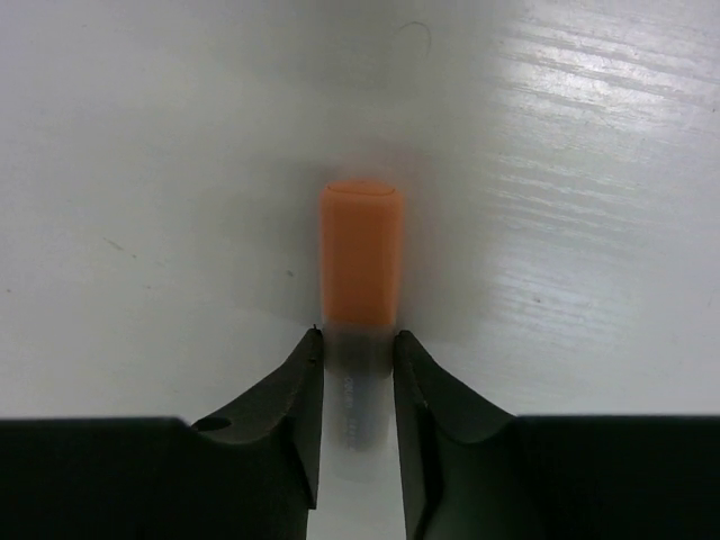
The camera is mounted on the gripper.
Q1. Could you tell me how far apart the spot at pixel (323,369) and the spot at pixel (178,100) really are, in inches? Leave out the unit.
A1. 3.5

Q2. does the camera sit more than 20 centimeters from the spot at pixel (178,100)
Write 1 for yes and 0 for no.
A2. 0

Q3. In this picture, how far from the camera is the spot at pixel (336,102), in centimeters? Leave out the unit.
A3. 12.0

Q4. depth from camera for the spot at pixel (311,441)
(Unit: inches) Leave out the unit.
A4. 3.8

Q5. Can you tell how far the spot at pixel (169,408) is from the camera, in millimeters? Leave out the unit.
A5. 185

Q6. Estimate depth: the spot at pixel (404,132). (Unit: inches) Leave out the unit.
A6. 4.8

